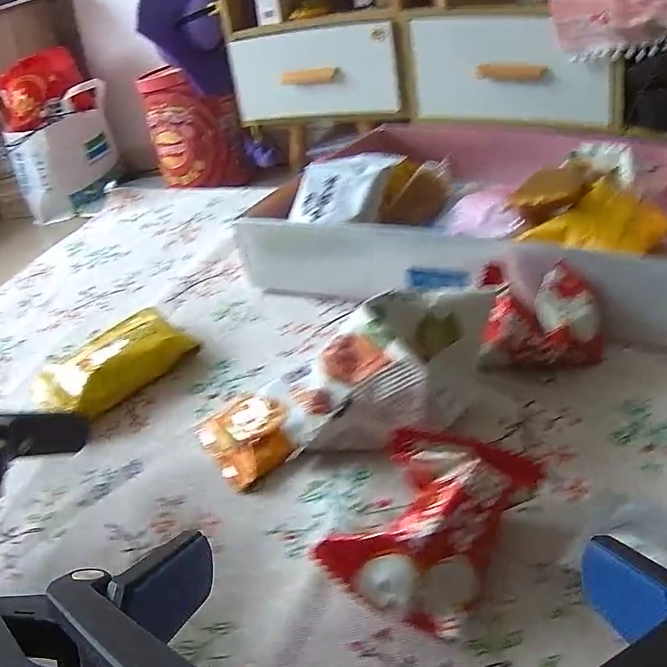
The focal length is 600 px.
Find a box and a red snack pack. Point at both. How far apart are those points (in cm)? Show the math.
Box: at (648, 294), depth ≈ 24.9 cm
Red snack pack: at (420, 567), depth ≈ 16.6 cm
Difference across the image ≈ 14.1 cm
Depth difference = 24.9 - 16.6 = 8.3 cm
Total distance = √(difference across the image² + depth difference²) = √(14.1² + 8.3²) = 16.4 cm
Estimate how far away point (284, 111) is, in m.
1.120
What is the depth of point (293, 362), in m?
0.295
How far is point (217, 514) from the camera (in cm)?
22.3
